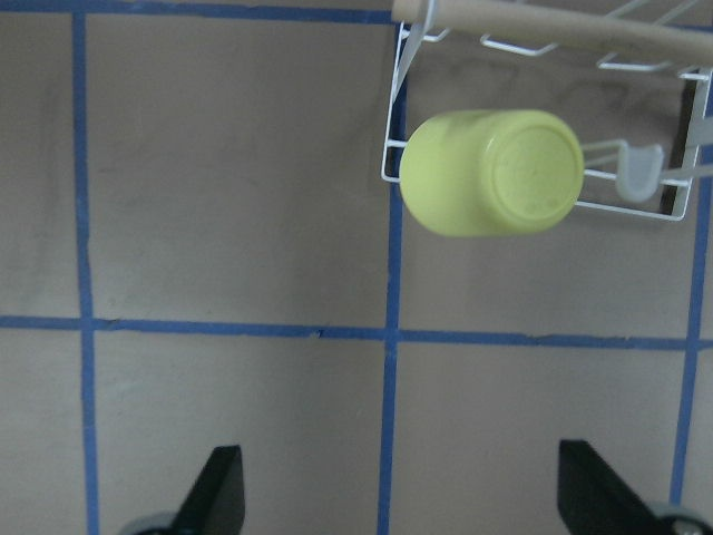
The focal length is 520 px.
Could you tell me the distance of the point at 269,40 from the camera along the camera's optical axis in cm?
37.8

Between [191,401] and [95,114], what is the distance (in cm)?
23.0

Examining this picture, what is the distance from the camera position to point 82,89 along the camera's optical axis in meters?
0.381

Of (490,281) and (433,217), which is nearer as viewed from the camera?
(433,217)

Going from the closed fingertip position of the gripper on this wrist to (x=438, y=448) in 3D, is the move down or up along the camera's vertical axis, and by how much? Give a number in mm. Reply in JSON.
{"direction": "down", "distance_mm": 87}

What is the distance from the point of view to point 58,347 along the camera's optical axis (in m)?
0.404

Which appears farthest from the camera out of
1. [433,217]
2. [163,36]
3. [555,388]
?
[555,388]

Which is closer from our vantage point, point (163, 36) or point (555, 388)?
point (163, 36)

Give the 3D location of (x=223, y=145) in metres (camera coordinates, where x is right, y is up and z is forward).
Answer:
(-0.101, 0.091, 0.387)

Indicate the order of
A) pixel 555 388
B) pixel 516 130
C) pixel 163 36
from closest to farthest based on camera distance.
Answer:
pixel 516 130 → pixel 163 36 → pixel 555 388

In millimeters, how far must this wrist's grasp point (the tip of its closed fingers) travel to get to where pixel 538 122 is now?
150

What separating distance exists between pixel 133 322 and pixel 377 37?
284 millimetres

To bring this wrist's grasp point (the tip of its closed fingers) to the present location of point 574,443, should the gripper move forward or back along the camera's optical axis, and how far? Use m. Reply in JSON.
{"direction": "back", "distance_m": 0.020}

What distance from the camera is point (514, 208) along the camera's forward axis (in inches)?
9.03

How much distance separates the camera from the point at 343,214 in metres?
0.393

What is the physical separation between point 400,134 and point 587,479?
0.300m

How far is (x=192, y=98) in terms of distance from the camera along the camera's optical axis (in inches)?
15.06

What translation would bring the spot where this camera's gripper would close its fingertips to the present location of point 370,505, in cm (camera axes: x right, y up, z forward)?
(-0.2, -13.6, 26.1)

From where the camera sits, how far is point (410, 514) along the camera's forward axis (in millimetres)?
422

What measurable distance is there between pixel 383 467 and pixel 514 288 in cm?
17.7

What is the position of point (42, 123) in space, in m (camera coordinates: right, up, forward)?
(-0.235, 0.107, 0.384)

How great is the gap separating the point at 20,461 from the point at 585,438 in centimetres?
45.5

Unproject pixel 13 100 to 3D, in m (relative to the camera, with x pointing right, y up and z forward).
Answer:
(-0.256, 0.124, 0.382)

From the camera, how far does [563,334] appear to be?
40.5 centimetres

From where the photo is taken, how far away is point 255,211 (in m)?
0.392

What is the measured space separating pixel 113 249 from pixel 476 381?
0.299m

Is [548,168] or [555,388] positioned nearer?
[548,168]
